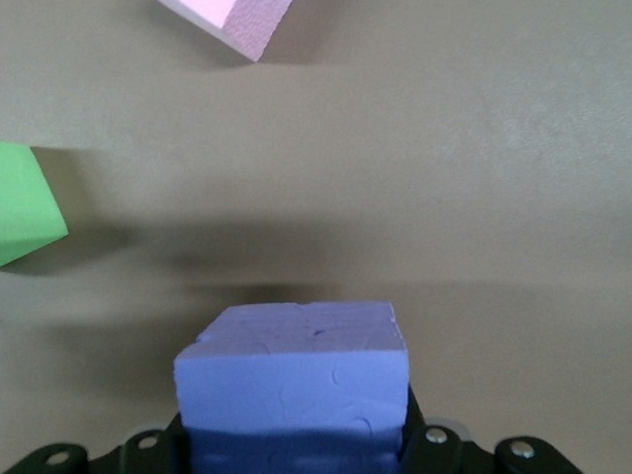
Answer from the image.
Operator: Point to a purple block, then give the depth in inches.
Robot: column 295, row 378, 4 in
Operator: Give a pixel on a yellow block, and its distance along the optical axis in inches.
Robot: I can't see the yellow block here.
